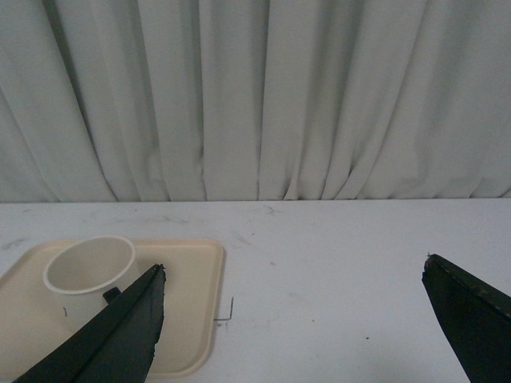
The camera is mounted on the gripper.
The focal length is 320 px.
If we only count the gripper's forward direction, how far is the mug from the fingertips? No need to be exact. Write numbers in words.
twenty-three centimetres
Looking at the image, is the mug situated on the gripper's left or right?
left
